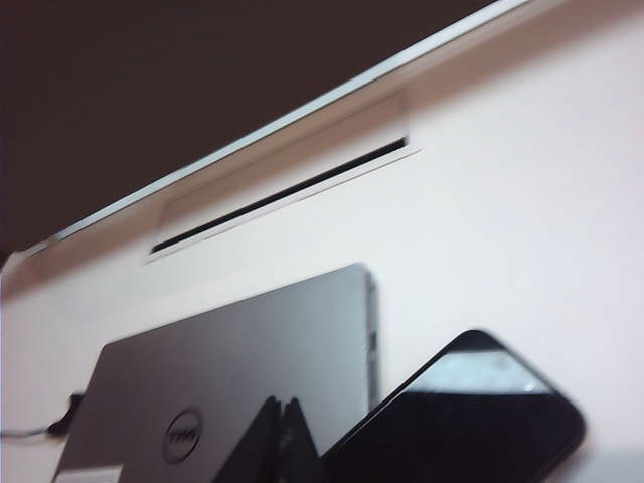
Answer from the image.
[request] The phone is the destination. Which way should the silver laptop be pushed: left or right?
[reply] right
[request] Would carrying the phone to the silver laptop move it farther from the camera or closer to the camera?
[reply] farther
